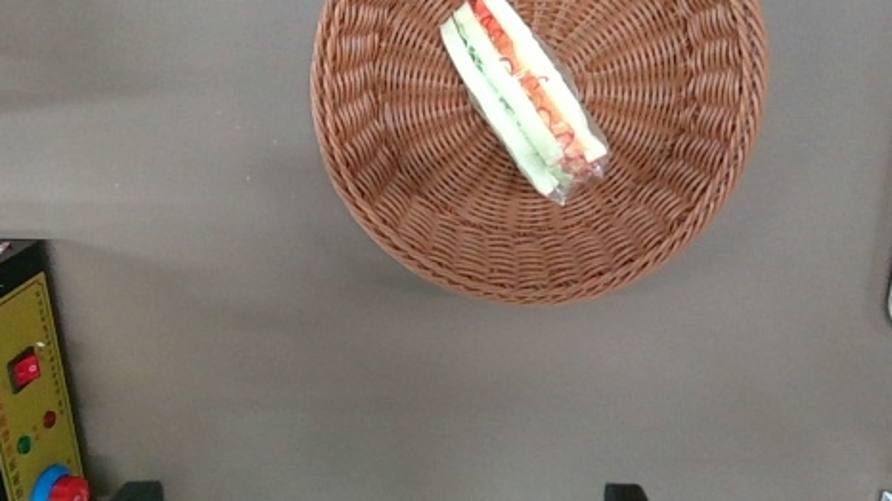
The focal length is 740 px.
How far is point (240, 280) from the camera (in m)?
0.597
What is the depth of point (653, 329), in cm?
59.4
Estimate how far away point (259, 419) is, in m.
0.640
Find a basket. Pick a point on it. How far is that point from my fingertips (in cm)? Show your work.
Where the fingertips would meet: pixel (390, 494), depth ≈ 16.3 cm
Basket: pixel (402, 171), depth ≈ 54.8 cm
Ahead = object depth - fingertip depth = 54.8 - 16.3 = 38.5 cm
Right of the fingertips ≈ -1.9 cm
Down from the fingertips ≈ -11.5 cm
Distance = sqrt(ahead^2 + right^2 + down^2) = sqrt(38.5^2 + (-1.9)^2 + (-11.5)^2) = 40.2 cm
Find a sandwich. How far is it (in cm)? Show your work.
Position in the image: (523, 94)
Edges: (485, 120), (558, 70)
Size in pixels = sqrt((558 - 485)^2 + (120 - 70)^2) = 88 px
Real size ≈ 5.2 cm
Depth = focal length * real size / size in pixels = 740 * 5.2 / 88 = 43.7 cm
